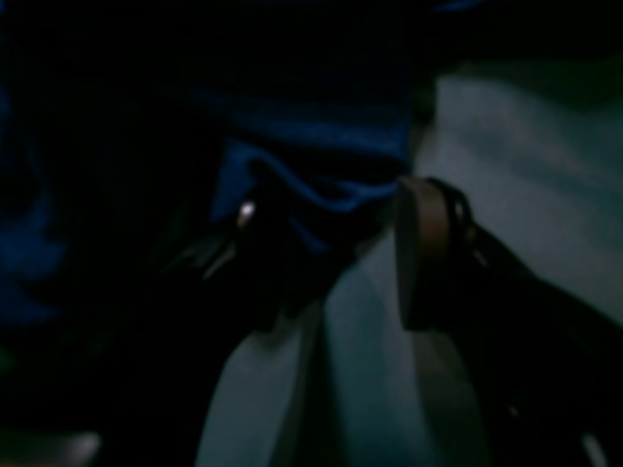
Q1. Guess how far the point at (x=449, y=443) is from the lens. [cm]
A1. 10.3 cm.

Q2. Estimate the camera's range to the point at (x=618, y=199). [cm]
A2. 11.3 cm.

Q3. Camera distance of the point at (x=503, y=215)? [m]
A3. 0.118 m.

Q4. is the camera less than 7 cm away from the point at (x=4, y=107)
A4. No.

